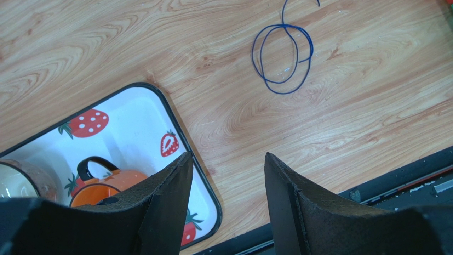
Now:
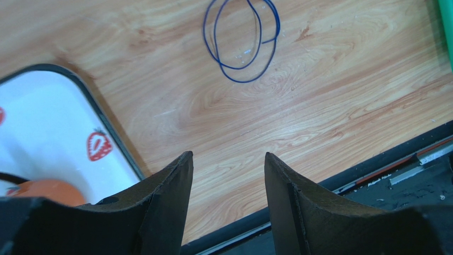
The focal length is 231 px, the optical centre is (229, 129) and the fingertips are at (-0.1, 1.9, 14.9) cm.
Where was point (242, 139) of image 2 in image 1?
[283, 142]
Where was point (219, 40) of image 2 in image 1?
[264, 61]
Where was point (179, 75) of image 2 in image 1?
[233, 89]
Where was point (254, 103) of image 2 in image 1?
[293, 111]
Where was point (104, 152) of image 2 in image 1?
[172, 149]
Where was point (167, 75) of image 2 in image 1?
[223, 89]
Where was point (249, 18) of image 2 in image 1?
[287, 44]
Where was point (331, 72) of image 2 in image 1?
[361, 84]
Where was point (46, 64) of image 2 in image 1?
[140, 83]
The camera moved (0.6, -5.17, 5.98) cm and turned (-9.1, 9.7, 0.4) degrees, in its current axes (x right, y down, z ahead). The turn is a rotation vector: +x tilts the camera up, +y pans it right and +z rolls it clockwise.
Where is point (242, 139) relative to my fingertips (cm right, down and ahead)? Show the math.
Same point in image 1: (283, 142)
Lens distortion: small
Without the rotation = (283, 142) rotated by (9.1, -9.7, -0.4) degrees = (243, 105)
Shift in y = 105 − 139 = -34 px
Pixels from centre = 105 − 129 = -24 px
Depth = (focal length × move down − pixels from centre × move ahead) ÷ shift = (231 × (-5.17) − (-24) × 5.98) ÷ (-34) = (-1194.27 − (-143.52)) ÷ (-34) = -1050.75 ÷ (-34) = 30.9 cm
Right of the camera = (x − centre x) × depth ÷ focal length = (242 − 229) × 30.9 ÷ 231 = 1.7 cm
Down from the camera = (y − centre y) × depth ÷ focal length = (139 − 129) × 30.9 ÷ 231 = 1.3 cm
Offset = (right, down, depth) − fingertips = (1.7, 1.3, 30.9) − (-0.1, 1.9, 14.9) = (1.8, -0.6, 16.0) cm
Is that point where the fingertips would close? no
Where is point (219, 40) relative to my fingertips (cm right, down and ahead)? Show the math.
Same point in image 1: (264, 61)
Lens distortion: small
Without the rotation = (264, 61) rotated by (9.1, -9.7, -0.4) degrees = (225, 20)
Shift in y = 20 − 40 = -20 px
Pixels from centre = 20 − 129 = -109 px
Depth = (focal length × move down − pixels from centre × move ahead) ÷ shift = (231 × (-5.17) − (-109) × 5.98) ÷ (-20) = (-1194.27 − (-651.82)) ÷ (-20) = -542.45 ÷ (-20) = 27.1 cm
Right of the camera = (x − centre x) × depth ÷ focal length = (219 − 229) × 27.1 ÷ 231 = -1.2 cm
Down from the camera = (y − centre y) × depth ÷ focal length = (40 − 129) × 27.1 ÷ 231 = -10.4 cm
Offset = (right, down, depth) − fingertips = (-1.2, -10.4, 27.1) − (-0.1, 1.9, 14.9) = (-1.1, -12.3, 12.2) cm
Is that point where the fingertips would close? no
